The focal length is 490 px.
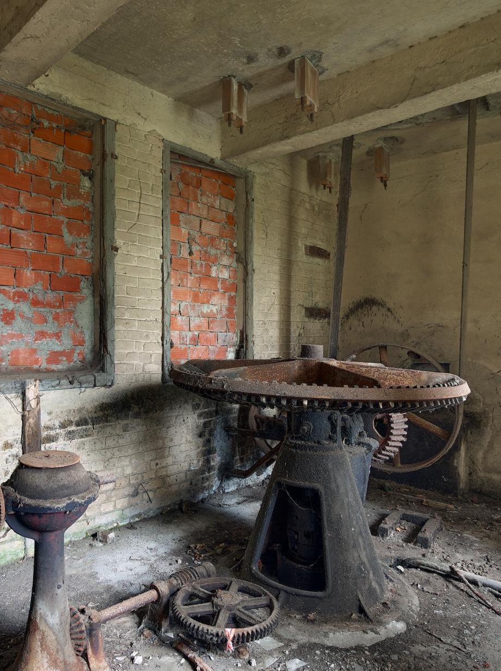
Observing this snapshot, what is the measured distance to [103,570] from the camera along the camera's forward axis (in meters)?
2.80

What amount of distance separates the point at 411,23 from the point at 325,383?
2253mm

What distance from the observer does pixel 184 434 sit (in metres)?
3.98

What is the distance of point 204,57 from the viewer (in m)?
3.52

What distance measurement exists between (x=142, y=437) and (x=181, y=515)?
703 mm

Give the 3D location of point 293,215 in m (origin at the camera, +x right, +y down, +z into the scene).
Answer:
(0.43, -1.19, 5.14)

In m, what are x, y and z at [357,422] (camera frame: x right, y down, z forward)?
(0.64, 0.53, 2.94)

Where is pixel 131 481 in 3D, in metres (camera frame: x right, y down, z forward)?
(-0.89, 1.10, 3.57)

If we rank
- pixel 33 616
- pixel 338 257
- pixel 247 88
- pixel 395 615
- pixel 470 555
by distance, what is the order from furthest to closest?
pixel 338 257 → pixel 247 88 → pixel 470 555 → pixel 395 615 → pixel 33 616

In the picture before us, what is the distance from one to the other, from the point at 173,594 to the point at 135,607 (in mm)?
237

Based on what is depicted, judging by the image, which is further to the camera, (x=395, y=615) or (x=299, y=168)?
(x=299, y=168)

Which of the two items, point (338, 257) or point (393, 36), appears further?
point (338, 257)

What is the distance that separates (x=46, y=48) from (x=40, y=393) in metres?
1.91

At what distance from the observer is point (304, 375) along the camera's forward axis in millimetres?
2653

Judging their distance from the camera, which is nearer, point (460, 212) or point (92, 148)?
point (92, 148)

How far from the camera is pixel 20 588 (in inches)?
101

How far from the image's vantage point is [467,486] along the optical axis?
15.0 ft

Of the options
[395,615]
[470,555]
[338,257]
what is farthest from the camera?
[338,257]

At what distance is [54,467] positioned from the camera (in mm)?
1801

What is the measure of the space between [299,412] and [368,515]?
5.71 feet

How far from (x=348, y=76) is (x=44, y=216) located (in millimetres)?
2340

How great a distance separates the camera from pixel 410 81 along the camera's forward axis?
344 centimetres

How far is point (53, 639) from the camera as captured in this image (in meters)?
1.77
